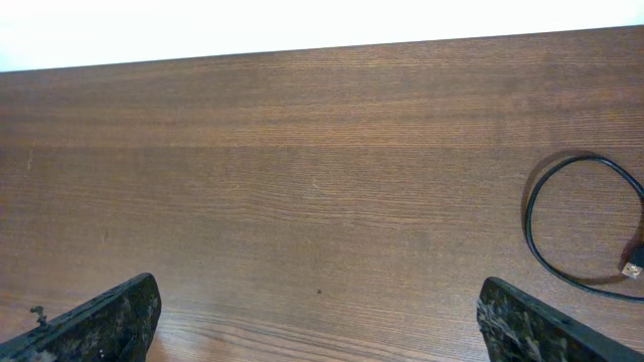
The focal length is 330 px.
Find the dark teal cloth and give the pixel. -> I don't see any dark teal cloth in this image.
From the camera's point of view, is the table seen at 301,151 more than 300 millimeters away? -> yes
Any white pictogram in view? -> no
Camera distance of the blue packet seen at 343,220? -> No blue packet in view, so I can't say.
